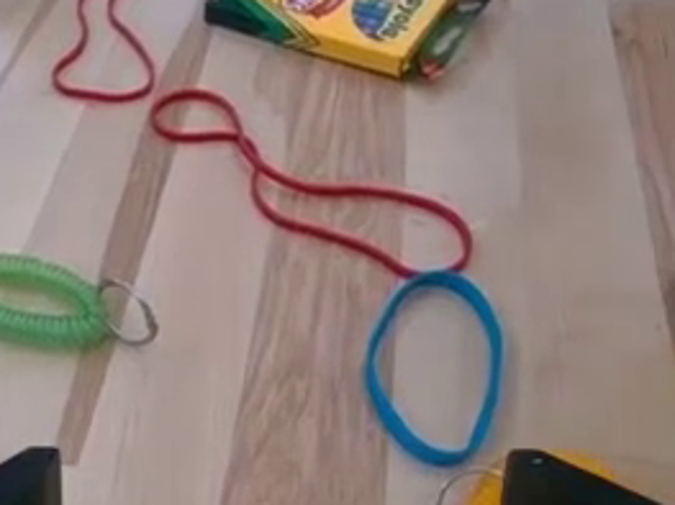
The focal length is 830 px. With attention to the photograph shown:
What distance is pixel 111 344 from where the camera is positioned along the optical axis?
0.265 meters

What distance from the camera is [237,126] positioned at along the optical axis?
34.4 cm

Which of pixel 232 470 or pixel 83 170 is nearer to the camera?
pixel 232 470

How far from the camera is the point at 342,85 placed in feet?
1.210

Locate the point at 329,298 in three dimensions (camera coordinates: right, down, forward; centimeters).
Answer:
(-0.4, 1.6, 28.6)

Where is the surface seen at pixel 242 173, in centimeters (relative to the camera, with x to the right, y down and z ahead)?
(-3.8, -3.0, 32.6)

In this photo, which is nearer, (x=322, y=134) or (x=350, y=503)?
(x=350, y=503)

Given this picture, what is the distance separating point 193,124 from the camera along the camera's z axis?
344mm

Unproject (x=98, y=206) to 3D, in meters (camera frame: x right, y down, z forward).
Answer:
(-0.090, -0.018, 0.307)

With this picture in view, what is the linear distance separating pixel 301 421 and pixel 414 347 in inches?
1.86

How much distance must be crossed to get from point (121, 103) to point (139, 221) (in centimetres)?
7.2

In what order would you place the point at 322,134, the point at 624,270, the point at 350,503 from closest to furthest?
1. the point at 350,503
2. the point at 624,270
3. the point at 322,134

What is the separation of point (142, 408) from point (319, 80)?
7.05 inches

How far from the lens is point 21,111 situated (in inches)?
13.46

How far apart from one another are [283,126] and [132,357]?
0.419 ft

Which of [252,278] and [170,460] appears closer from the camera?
[170,460]

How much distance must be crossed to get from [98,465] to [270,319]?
0.076 metres

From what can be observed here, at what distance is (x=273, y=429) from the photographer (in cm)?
24.9

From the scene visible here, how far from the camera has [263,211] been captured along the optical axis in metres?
0.312

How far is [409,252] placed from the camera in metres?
0.305

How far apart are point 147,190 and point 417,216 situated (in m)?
0.101

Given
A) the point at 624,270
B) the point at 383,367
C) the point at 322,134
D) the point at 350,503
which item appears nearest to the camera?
the point at 350,503

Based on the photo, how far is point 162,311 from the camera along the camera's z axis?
276 mm
